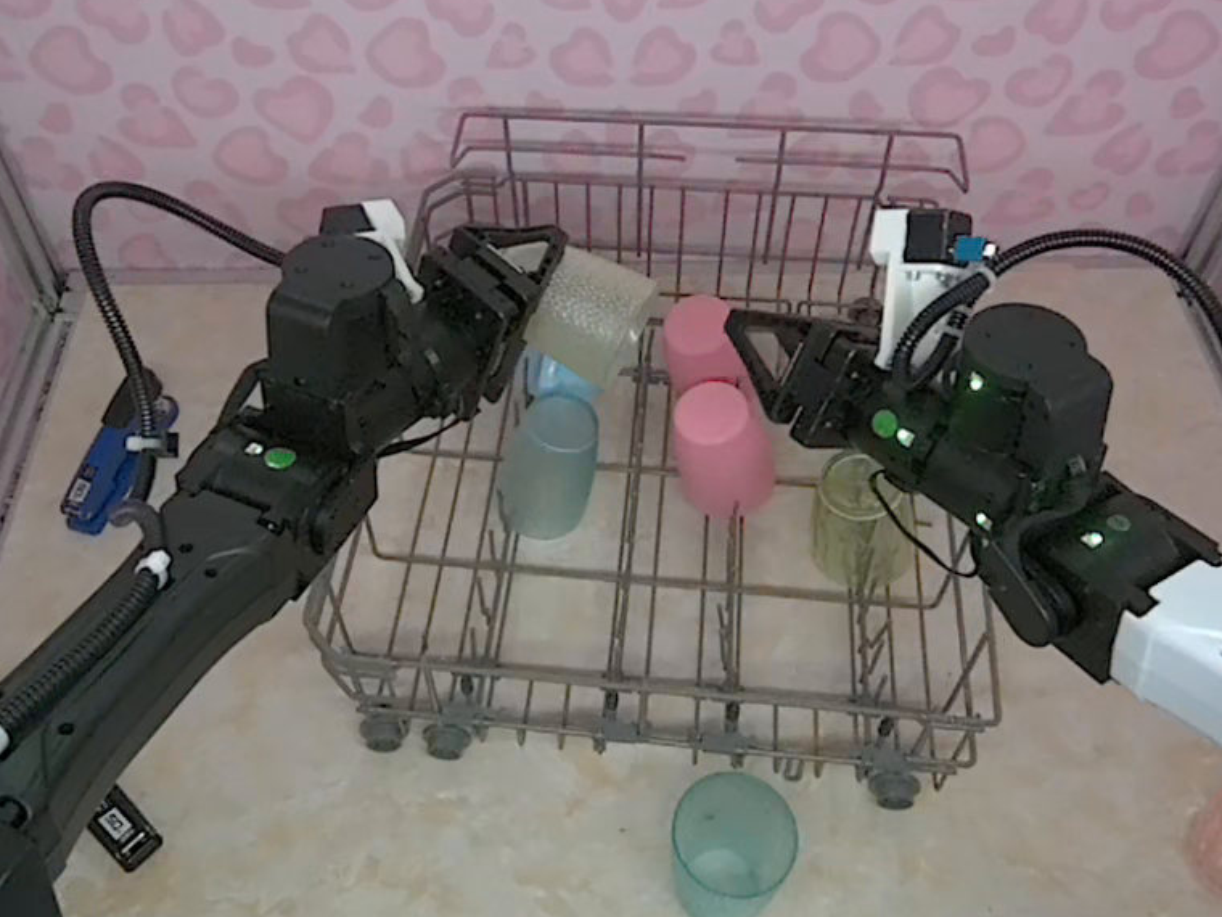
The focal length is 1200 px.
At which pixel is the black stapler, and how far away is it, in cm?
(124, 827), 84.3 cm
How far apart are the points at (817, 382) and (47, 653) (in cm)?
40.6
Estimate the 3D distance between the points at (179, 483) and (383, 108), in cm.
61.6
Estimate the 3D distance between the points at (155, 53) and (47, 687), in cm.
73.2
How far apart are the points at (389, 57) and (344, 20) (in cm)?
5.2
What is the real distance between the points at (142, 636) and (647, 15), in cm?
73.5
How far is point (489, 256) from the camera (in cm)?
69.6
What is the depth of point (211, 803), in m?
0.881
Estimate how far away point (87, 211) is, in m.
0.666
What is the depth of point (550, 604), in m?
0.995
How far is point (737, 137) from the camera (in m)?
1.146
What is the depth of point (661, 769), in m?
0.902
